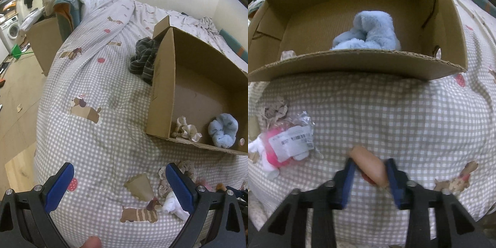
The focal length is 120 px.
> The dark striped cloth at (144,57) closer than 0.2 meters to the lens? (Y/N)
N.
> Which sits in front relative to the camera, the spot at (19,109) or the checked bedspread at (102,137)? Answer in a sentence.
The checked bedspread at (102,137) is closest.
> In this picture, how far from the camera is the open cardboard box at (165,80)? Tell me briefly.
0.155 meters or so.
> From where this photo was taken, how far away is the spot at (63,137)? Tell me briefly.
Looks like 0.191 meters.
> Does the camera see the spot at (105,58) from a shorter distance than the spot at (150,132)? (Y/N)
N.
